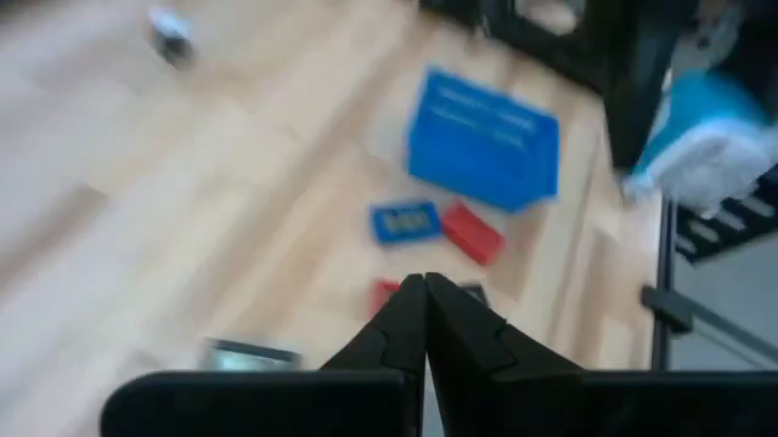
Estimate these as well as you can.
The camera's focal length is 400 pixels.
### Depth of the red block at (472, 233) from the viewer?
38.6 centimetres.

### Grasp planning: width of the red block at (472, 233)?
Roughly 3.7 centimetres.

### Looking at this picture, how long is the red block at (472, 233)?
It's about 6.6 centimetres long.

